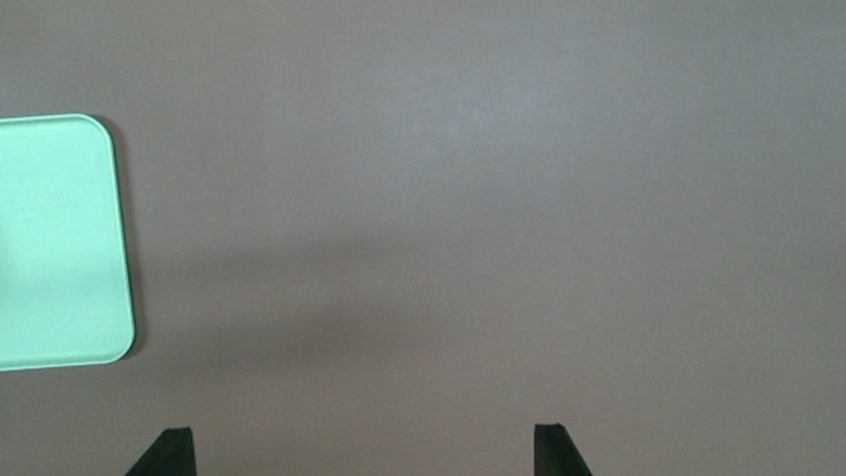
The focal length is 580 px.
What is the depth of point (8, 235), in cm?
60.7
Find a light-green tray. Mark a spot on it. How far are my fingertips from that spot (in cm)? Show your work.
Where the fingertips would meet: at (365, 435), depth ≈ 16.4 cm
Light-green tray: at (27, 290), depth ≈ 61.3 cm
Forward = object depth - fingertip depth = 61.3 - 16.4 = 44.9 cm
Right of the fingertips ≈ -39.2 cm
Down from the fingertips ≈ 1.0 cm
Total distance = √(forward² + right² + down²) = √(44.9² + (-39.2)² + 1.0²) = 59.6 cm
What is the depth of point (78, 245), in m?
0.609
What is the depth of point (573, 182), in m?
0.612
